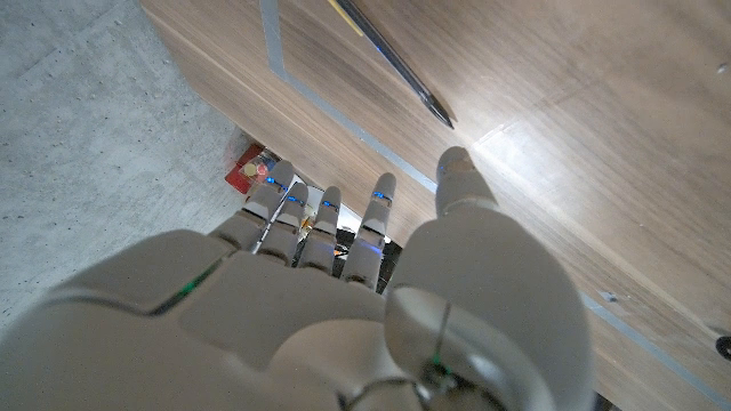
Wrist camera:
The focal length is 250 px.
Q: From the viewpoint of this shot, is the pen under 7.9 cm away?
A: No.
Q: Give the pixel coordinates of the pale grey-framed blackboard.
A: I don't see the pale grey-framed blackboard anywhere in the frame.
